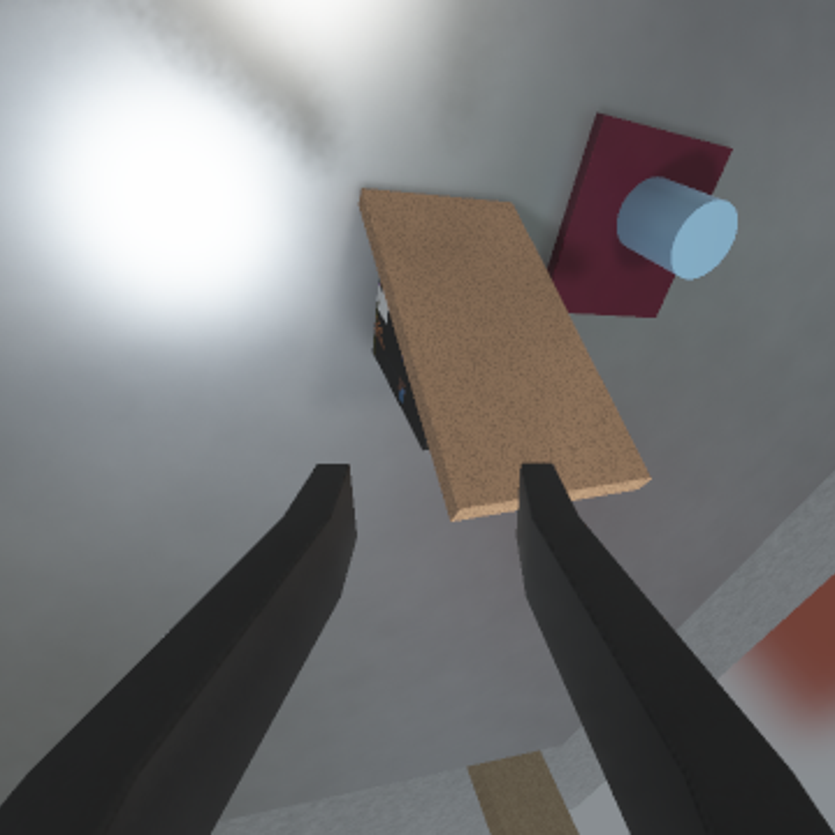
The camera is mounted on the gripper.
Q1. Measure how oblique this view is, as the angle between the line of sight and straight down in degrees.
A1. Roughly 41 degrees.

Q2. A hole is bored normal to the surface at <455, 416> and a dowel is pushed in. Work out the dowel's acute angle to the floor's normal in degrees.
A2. Roughly 68 degrees.

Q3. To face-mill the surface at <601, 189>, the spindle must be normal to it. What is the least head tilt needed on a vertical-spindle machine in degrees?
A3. Roughly 0 degrees.

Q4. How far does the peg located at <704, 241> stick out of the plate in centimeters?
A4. Roughly 5.3 cm.

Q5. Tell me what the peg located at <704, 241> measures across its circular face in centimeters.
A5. Roughly 4.6 cm.

